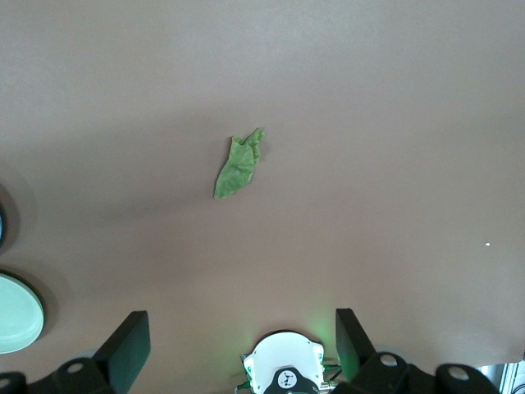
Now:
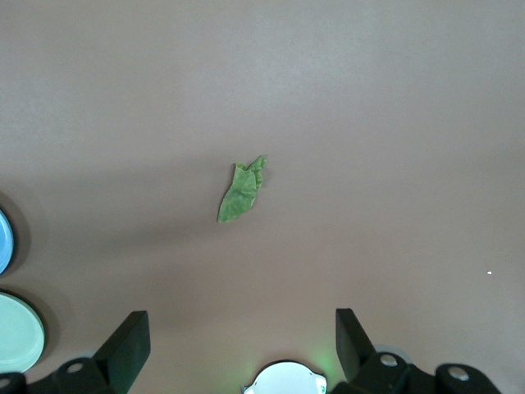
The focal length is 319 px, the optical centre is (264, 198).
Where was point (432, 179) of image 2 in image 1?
[436, 151]
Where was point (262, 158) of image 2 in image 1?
[259, 130]
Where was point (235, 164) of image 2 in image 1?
[231, 138]
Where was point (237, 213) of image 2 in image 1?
[234, 189]
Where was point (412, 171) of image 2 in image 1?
[415, 142]
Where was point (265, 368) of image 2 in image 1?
[264, 338]
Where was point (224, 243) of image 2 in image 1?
[221, 218]
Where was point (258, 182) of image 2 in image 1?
[256, 157]
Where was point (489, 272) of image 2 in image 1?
[487, 244]
